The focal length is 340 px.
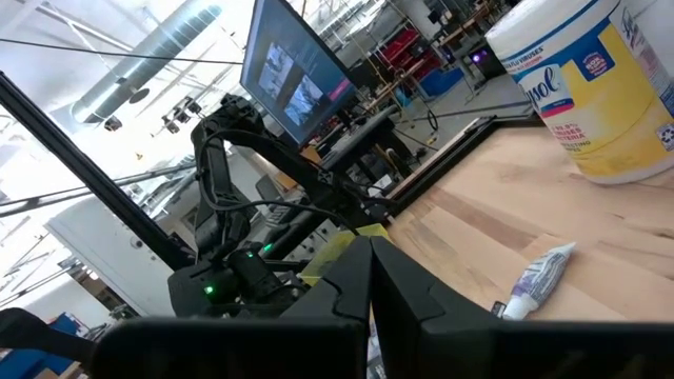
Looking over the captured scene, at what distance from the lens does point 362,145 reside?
1.34m

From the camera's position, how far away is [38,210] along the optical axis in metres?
3.57

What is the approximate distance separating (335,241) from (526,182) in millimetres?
367

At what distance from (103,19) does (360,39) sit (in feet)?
11.24

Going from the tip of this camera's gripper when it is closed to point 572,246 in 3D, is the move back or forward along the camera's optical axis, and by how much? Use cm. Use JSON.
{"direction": "forward", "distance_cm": 22.2}

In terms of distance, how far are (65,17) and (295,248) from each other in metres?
3.10

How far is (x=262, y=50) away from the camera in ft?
4.12

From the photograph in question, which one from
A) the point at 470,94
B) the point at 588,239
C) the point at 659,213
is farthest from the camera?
the point at 470,94

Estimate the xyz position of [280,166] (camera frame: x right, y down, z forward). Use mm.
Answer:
(-114, -50, 691)

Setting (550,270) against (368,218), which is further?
(368,218)

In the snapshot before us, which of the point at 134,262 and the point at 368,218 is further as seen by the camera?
the point at 134,262

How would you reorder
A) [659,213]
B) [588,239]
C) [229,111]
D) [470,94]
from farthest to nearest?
1. [470,94]
2. [229,111]
3. [588,239]
4. [659,213]

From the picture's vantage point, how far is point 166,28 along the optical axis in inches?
138.33

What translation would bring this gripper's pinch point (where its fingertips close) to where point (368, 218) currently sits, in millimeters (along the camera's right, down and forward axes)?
(59, 41, 657)

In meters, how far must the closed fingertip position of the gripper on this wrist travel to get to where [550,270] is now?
0.29

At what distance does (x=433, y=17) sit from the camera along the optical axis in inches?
216.46

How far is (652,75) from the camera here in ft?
1.03

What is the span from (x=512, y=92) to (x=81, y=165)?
4457 millimetres

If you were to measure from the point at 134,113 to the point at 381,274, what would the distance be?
196.81 inches

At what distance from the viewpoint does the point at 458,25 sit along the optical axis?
5.42 m

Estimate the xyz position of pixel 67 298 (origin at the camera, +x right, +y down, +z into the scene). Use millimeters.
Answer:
(-3025, 1200, 3798)

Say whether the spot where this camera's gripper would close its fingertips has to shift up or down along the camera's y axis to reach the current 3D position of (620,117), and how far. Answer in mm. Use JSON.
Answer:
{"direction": "up", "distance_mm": 90}

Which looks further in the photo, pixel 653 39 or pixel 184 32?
pixel 184 32

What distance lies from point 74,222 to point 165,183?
1272 mm

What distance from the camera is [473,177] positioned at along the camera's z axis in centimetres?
64.9

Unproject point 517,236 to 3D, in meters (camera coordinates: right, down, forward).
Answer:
(0.223, 0.055, 0.420)

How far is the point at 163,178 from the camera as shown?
467.8 cm
